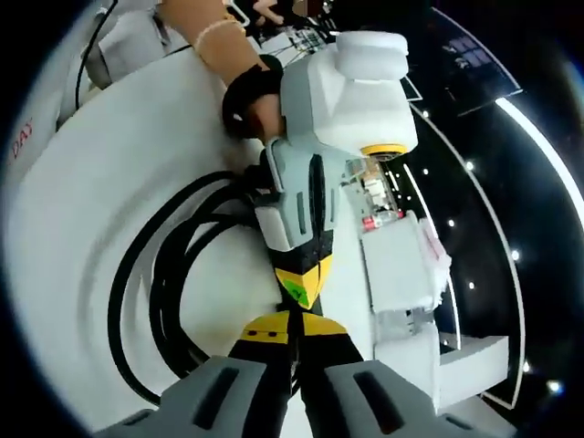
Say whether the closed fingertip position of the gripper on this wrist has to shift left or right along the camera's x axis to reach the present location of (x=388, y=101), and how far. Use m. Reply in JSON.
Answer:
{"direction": "right", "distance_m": 0.028}

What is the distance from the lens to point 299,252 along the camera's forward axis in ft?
0.394

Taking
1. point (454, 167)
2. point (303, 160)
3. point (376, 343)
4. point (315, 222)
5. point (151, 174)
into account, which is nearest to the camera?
point (151, 174)

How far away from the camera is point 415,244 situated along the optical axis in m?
0.691

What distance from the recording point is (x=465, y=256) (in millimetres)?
2898

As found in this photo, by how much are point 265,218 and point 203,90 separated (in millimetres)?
140

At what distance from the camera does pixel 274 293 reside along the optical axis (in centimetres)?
15.7

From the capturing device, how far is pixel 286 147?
10.3 centimetres

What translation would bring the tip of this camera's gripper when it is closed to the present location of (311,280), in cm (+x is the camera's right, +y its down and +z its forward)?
(-0.4, -1.1, 0.7)

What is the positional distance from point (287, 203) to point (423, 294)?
726mm

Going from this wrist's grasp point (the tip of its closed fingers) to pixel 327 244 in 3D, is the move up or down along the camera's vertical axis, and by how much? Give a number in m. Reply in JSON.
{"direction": "up", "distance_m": 0.036}

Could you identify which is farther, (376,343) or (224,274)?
(376,343)

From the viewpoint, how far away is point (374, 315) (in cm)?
66.4

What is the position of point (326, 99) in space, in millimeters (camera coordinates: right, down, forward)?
(12, -56, 77)

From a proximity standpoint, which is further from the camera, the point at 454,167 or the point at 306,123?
the point at 454,167

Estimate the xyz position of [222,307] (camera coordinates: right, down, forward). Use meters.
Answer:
(-0.048, 0.054, 0.101)

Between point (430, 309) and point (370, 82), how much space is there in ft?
2.561

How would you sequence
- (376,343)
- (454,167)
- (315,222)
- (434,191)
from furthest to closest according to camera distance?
1. (434,191)
2. (454,167)
3. (376,343)
4. (315,222)

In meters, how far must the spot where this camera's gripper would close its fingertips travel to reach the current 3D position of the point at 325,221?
0.057

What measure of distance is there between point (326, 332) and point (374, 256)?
77.2cm

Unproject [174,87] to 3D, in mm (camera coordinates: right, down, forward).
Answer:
(-99, -104, 99)

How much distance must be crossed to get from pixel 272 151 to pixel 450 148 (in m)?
4.125

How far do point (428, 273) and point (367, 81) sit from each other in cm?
74.7

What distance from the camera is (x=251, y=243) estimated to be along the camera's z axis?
0.151m

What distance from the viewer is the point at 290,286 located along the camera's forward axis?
0.436ft

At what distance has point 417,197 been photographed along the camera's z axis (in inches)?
182.65

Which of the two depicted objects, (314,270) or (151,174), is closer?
(151,174)
